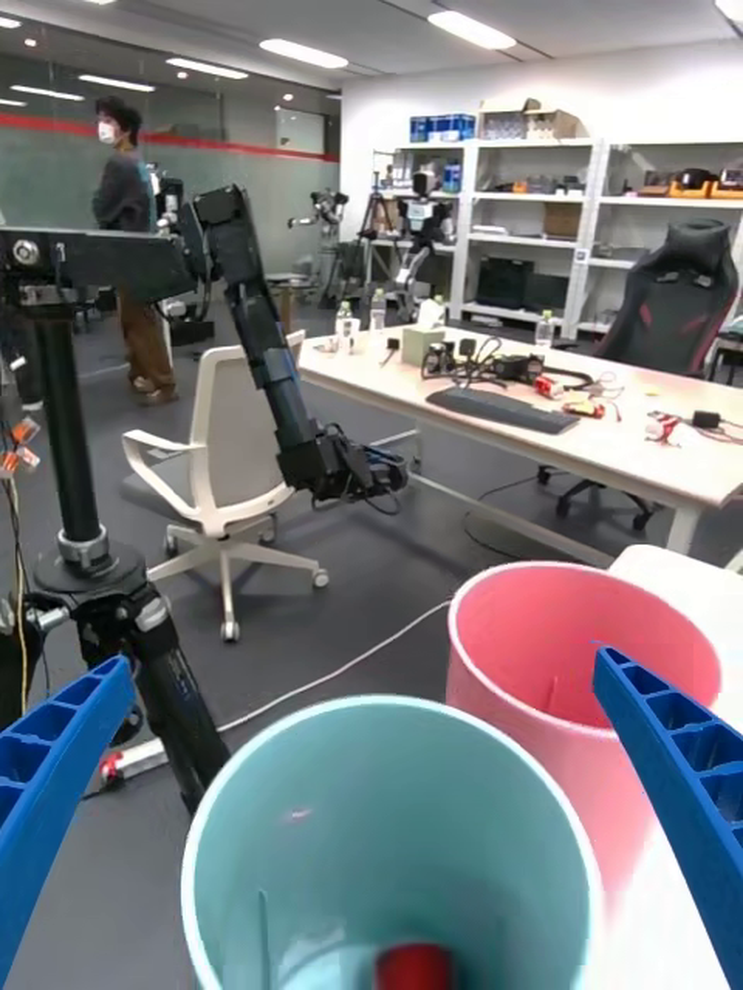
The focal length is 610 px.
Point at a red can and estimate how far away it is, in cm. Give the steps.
Location: (415, 967)
Opposite edges: (376, 966), (451, 966)
Apparent span = 451 - 376 = 75 px
True span ≈ 4.1 cm
Depth = focal length × true span / apparent span = 610 × 4.1 / 75 = 33.3 cm
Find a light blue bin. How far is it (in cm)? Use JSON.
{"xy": [386, 836], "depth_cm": 33.3}
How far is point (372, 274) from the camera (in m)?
7.203
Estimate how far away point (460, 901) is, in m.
0.325
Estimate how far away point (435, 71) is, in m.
6.843
